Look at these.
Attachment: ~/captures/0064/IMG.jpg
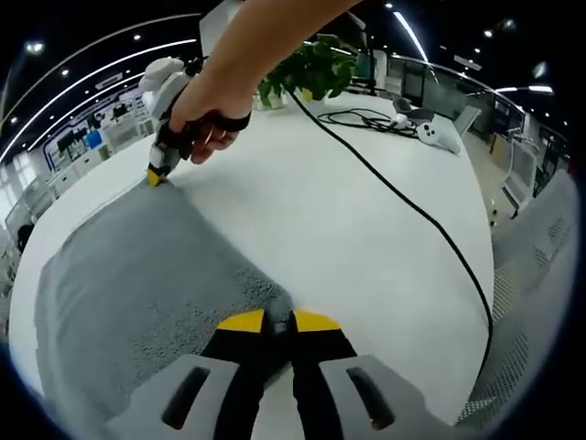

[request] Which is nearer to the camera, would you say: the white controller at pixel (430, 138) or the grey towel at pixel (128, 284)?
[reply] The grey towel
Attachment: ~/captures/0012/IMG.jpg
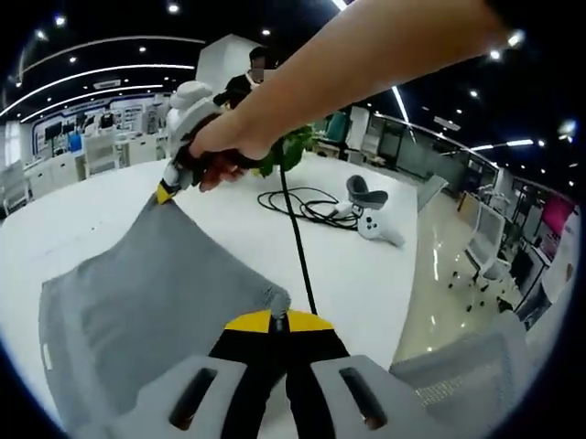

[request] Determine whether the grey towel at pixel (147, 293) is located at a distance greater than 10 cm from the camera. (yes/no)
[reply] Yes
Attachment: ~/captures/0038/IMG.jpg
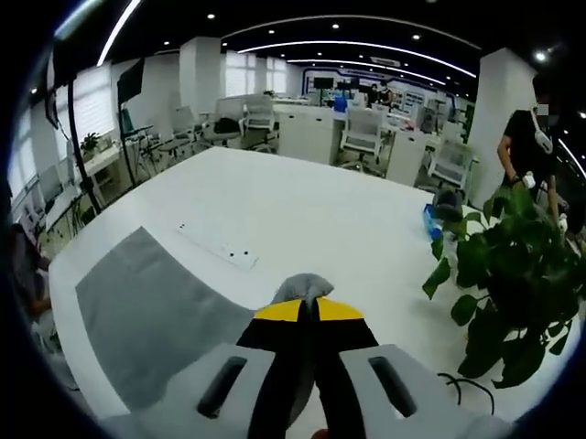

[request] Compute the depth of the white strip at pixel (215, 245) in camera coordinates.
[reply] 43.4 cm
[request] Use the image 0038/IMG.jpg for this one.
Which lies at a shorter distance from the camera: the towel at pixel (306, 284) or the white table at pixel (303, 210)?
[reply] The towel
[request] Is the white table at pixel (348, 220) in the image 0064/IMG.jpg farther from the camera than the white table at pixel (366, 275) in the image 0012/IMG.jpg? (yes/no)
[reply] No
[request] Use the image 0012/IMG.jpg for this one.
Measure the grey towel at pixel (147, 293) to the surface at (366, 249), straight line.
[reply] 43.2 cm
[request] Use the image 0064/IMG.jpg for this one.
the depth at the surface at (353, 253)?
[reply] 15.9 cm
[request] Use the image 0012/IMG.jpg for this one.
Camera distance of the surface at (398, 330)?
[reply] 23.0 cm
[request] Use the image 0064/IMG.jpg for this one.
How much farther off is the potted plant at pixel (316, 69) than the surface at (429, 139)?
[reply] 7.6 cm
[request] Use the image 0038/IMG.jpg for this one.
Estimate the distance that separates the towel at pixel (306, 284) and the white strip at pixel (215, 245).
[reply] 37.4 cm
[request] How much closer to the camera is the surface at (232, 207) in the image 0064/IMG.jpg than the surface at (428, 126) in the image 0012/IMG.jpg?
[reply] 400.2 cm
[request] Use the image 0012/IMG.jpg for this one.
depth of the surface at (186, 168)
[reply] 23.8 cm
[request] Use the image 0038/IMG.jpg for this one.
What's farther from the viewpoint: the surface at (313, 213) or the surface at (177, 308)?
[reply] The surface at (313, 213)
